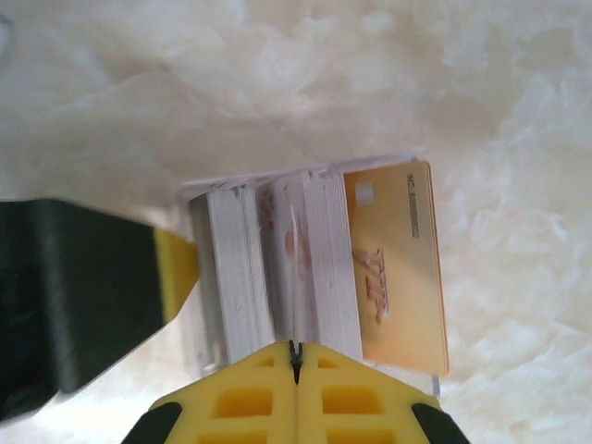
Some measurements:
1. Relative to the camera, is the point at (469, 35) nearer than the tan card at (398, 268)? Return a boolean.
false
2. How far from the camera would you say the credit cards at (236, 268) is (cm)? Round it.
About 15 centimeters from the camera.
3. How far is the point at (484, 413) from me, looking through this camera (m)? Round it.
Estimated at 0.22 meters.
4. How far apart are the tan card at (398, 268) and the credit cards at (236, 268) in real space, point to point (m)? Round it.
Around 0.07 meters.
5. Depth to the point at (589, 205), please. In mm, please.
It's about 218 millimeters away.
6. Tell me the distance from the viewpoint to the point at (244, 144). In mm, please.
I'd estimate 203 millimeters.
